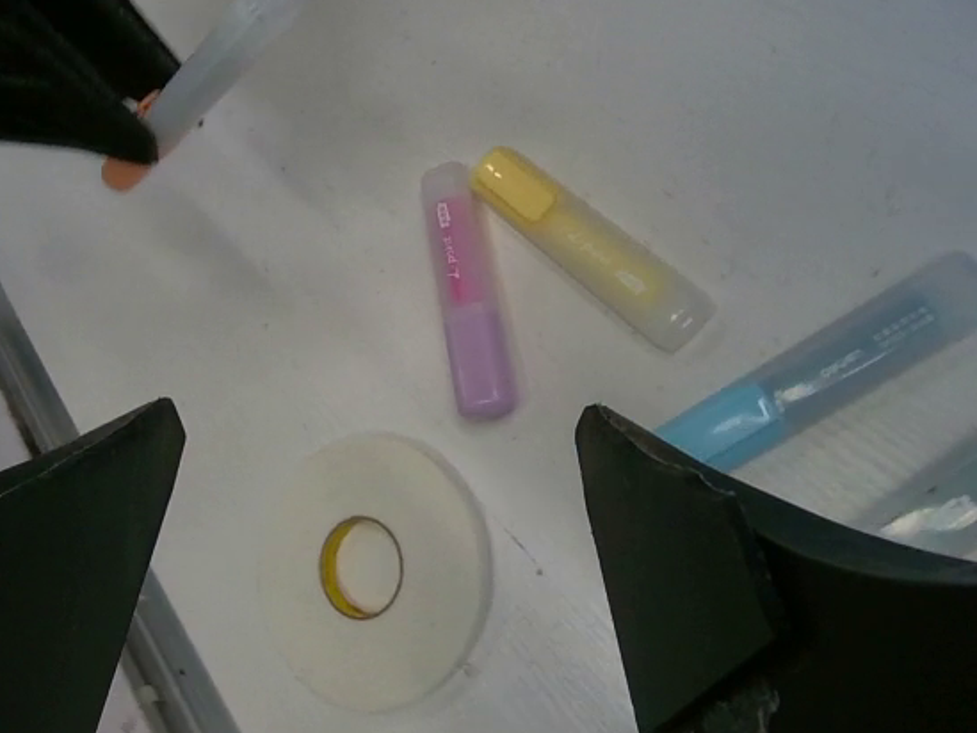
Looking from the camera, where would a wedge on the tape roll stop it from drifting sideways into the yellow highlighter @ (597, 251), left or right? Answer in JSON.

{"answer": "right"}

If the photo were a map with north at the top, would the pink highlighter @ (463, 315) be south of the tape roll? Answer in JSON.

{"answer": "no"}

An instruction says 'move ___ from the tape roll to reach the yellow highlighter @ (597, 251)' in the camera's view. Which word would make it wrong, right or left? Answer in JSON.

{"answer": "left"}

